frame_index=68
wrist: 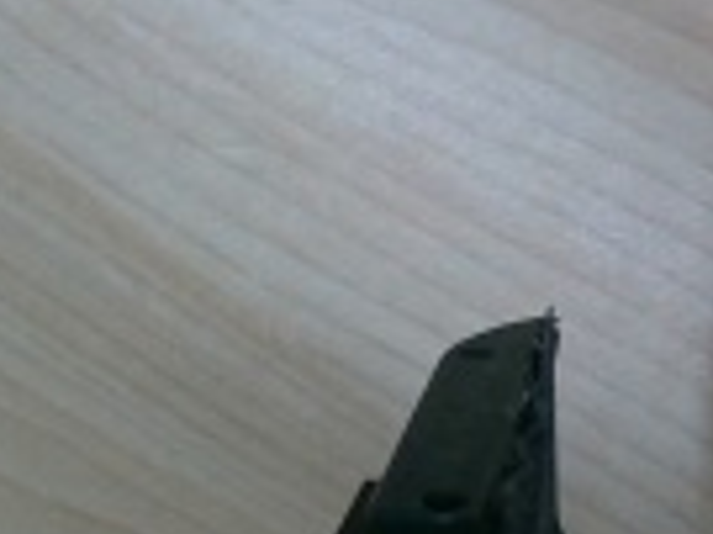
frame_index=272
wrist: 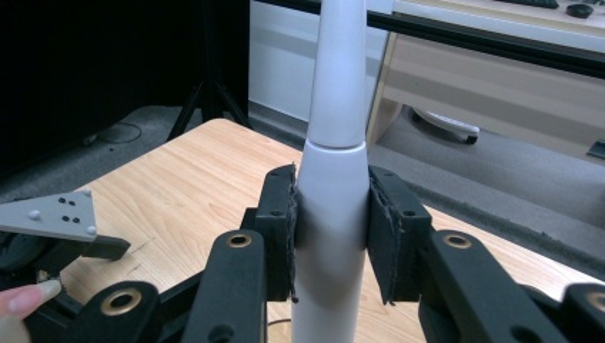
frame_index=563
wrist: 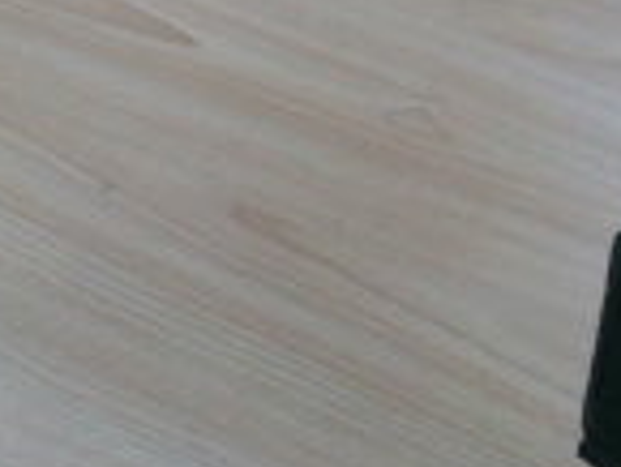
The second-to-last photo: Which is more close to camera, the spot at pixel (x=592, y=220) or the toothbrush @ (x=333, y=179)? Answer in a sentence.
That would be the toothbrush @ (x=333, y=179).
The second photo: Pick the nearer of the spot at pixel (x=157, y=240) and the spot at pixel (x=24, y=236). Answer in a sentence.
The spot at pixel (x=24, y=236) is nearer.
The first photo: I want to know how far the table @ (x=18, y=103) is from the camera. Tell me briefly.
6.8in from the camera.
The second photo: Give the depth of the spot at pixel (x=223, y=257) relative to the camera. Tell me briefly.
2.5in, roughly.
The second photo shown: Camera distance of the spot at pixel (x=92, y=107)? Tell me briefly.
Estimated at 53.5in.
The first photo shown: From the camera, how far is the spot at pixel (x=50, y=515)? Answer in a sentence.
It's 6.4in away.
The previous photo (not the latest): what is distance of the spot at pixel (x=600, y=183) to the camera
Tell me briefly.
61.9in or so.
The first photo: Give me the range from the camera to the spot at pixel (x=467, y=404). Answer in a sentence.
It's roughly 3.4in from the lens.
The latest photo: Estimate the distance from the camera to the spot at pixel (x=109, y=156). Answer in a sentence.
I'd estimate 10.3in.
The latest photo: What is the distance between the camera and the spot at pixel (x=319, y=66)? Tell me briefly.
11.8in.
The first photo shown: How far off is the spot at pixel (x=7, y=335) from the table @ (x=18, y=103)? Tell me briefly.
About 1.2in.
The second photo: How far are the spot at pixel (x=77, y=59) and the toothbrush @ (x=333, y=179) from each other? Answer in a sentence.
That's roughly 60.1in.
